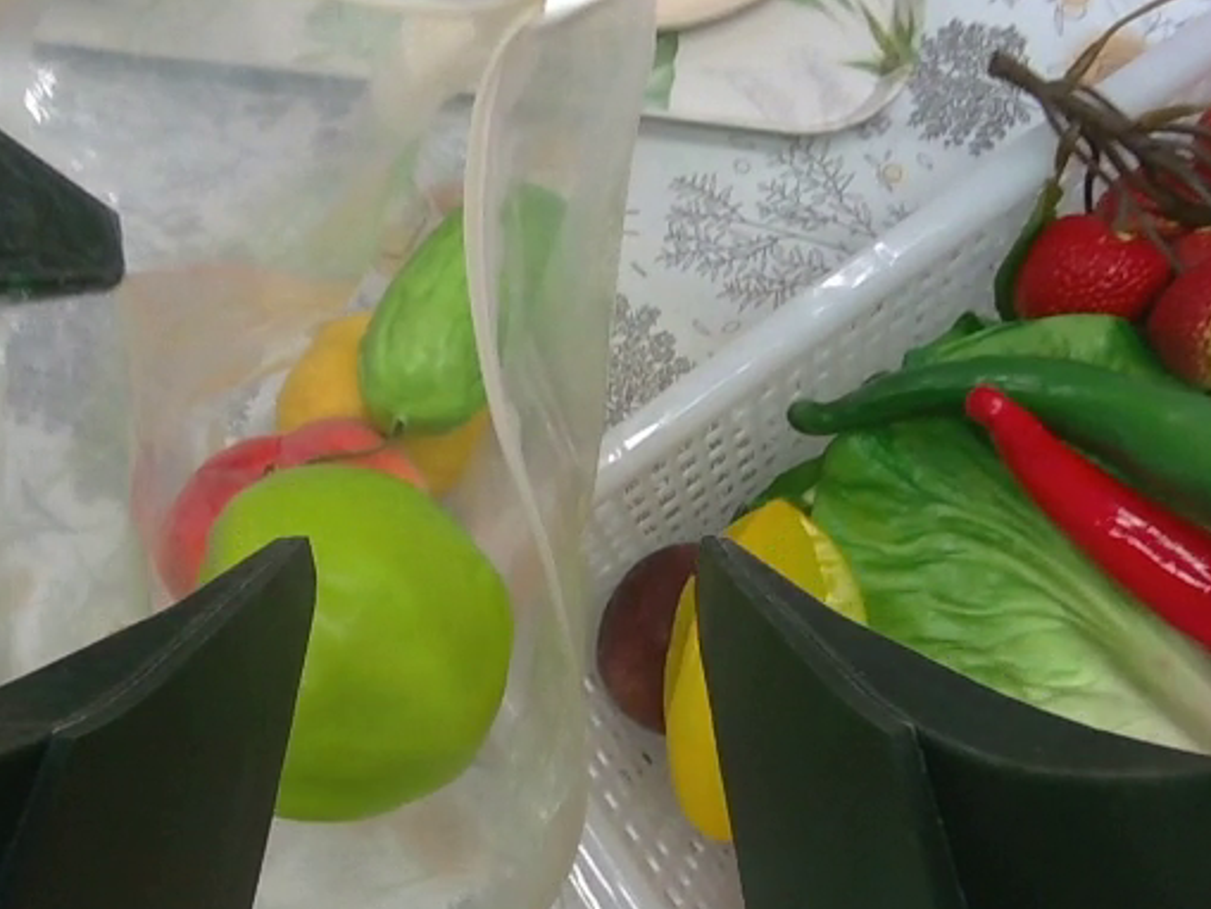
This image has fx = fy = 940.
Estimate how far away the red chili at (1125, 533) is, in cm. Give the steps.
Real span ≈ 2.1 cm
Endpoints: (1101, 568), (1150, 500)
Span in the image = sqrt((1150 - 1101)^2 + (568 - 500)^2) = 84 px
Depth = focal length * real span / span in the image = 940 * 2.1 / 84 = 23.5 cm
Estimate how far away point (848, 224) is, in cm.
38.9
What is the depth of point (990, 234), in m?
0.284
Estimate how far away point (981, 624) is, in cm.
26.7
